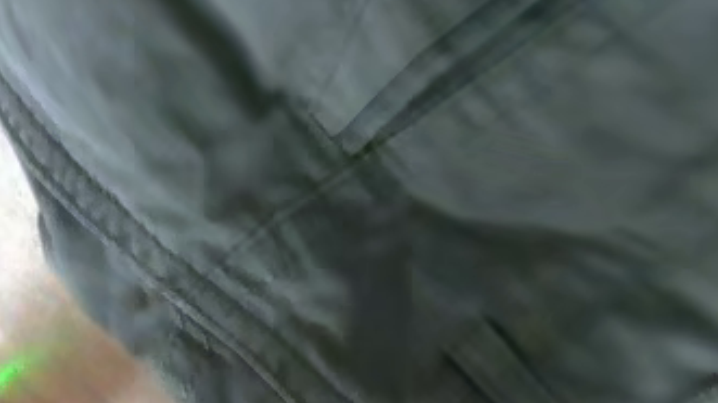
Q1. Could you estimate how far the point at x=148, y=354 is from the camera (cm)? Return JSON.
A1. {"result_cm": 30.2}

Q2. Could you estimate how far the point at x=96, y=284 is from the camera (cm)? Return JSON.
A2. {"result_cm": 29.8}

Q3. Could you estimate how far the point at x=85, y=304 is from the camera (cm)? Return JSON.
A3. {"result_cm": 31.0}

